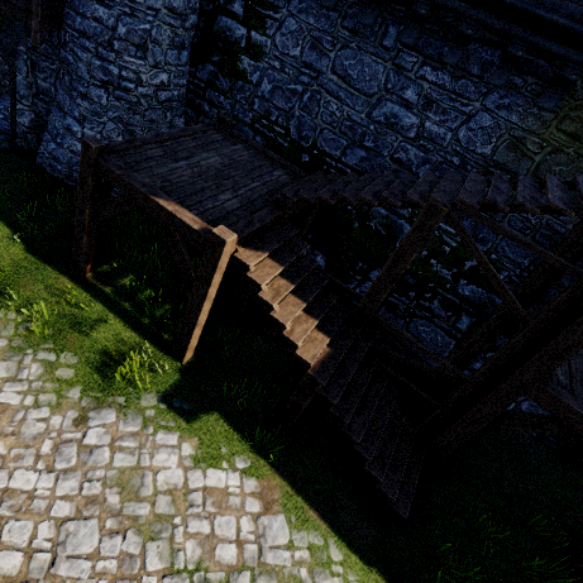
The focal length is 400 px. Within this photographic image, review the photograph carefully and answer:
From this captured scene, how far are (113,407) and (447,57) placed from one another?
30.3ft

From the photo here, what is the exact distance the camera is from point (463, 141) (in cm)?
881

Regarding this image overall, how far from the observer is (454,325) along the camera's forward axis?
10970 mm

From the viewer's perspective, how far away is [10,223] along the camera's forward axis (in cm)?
880

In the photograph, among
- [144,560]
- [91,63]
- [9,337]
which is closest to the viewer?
[144,560]

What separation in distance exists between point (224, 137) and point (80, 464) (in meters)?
7.15

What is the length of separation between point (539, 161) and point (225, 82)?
26.0ft

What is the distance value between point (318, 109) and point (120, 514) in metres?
9.24

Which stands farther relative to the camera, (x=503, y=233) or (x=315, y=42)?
(x=315, y=42)

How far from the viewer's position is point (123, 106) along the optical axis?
944 cm

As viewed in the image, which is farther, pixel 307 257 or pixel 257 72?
pixel 257 72

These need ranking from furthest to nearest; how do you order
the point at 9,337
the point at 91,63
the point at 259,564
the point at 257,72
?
the point at 257,72 > the point at 91,63 > the point at 9,337 > the point at 259,564

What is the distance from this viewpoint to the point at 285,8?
9.07 m

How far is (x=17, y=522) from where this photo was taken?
5.47 m

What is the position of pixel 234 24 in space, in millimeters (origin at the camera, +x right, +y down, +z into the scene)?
(-1489, -7002, 9784)

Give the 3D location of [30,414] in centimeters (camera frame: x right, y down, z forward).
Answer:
(-421, 194, 650)

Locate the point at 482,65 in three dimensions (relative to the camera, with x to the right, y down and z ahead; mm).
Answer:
(3845, -4613, 7996)

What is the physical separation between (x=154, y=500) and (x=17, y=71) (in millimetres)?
11560

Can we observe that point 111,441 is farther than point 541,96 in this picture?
No

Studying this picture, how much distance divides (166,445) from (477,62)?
9308 millimetres

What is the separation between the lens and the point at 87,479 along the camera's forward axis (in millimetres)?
6146

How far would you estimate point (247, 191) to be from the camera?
7.79 m

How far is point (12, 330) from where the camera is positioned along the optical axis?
24.3 ft
